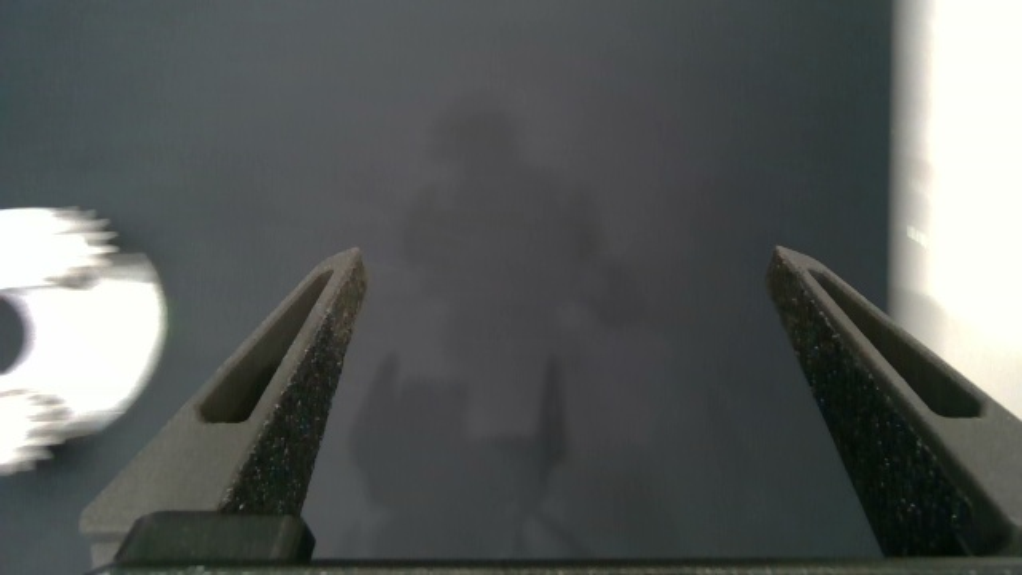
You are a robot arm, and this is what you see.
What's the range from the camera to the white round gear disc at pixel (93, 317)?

30.3 centimetres

